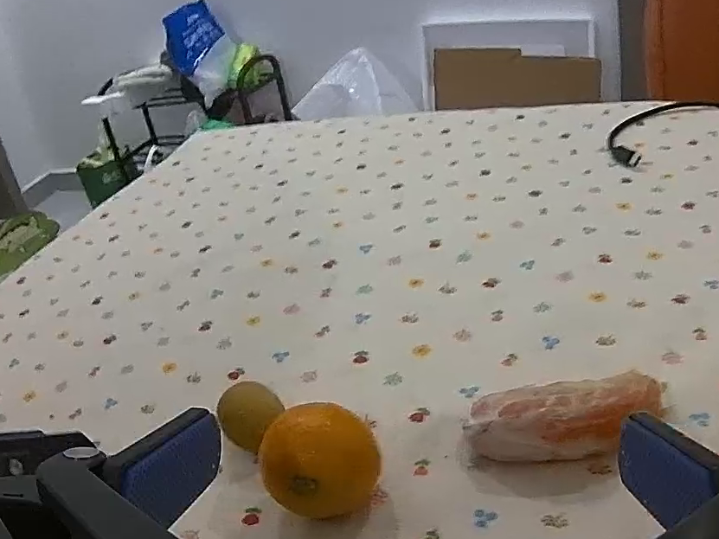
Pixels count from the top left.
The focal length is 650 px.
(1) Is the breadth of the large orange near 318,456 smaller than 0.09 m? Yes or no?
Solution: Yes.
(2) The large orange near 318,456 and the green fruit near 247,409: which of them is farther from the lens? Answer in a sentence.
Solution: Between the large orange near 318,456 and the green fruit near 247,409, the object deeper in the scene is the green fruit.
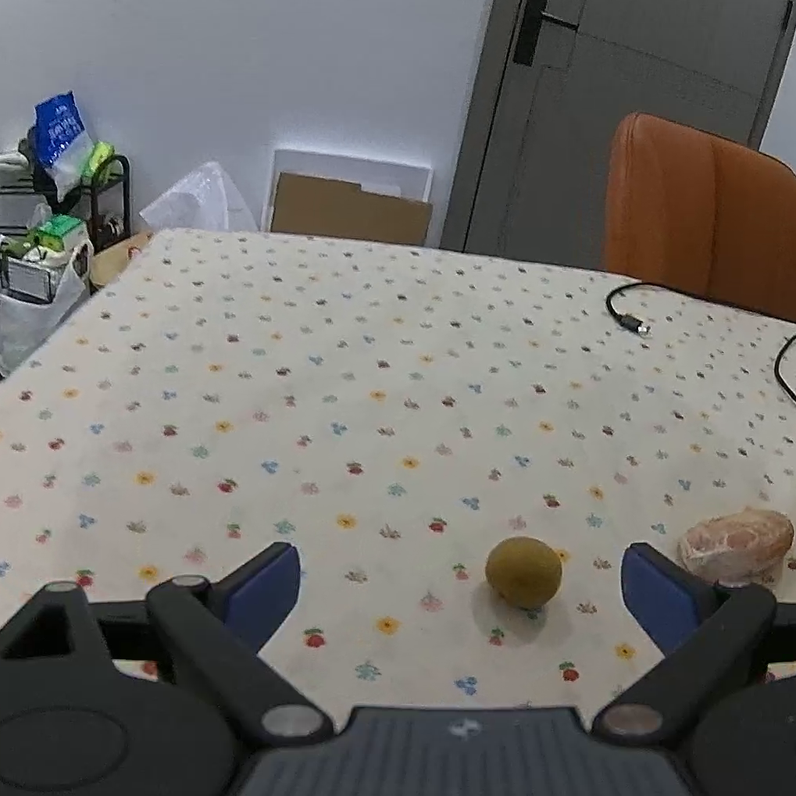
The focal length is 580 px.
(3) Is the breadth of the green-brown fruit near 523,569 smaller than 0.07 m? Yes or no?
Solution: Yes.
